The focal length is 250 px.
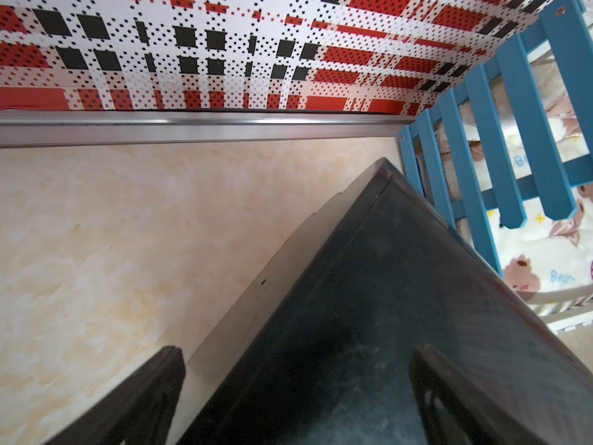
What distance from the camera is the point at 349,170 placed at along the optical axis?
36.1cm

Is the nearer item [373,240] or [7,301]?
[373,240]

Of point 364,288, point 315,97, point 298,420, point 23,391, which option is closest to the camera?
point 298,420

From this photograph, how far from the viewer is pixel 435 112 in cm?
33.2

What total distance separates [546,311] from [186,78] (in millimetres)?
534

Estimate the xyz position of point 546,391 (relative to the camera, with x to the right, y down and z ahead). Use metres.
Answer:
(0.136, 0.086, 0.138)

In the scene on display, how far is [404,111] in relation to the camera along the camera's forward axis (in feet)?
1.449

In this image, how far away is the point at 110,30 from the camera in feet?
0.771

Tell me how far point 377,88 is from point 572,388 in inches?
15.10

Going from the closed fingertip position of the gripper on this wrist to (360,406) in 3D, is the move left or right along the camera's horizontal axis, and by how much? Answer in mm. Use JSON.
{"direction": "right", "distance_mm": 27}

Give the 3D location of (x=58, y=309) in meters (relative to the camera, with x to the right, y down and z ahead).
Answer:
(-0.216, 0.074, 0.226)

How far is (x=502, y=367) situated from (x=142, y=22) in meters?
0.370

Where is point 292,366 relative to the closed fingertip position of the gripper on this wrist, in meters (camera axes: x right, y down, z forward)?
(-0.001, 0.003, 0.003)

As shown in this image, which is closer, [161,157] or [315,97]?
[161,157]

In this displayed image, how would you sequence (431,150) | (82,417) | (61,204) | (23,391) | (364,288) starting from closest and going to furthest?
(82,417)
(364,288)
(23,391)
(61,204)
(431,150)

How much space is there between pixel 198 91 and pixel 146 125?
76 millimetres

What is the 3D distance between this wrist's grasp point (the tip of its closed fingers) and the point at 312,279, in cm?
3.1

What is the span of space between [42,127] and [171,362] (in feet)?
1.071

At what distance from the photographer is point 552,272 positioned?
314 millimetres

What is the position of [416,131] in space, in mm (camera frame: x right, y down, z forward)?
(173, -124, 364)

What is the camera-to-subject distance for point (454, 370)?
8.0 centimetres

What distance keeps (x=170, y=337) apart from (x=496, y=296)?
0.268 metres

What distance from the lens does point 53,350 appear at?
0.218m

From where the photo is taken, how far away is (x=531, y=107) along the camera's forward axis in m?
0.231

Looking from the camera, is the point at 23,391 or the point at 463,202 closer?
the point at 23,391

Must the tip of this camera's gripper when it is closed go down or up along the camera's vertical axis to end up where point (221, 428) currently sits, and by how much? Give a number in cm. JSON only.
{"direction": "down", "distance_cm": 1.8}

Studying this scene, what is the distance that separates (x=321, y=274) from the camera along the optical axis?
11.1cm
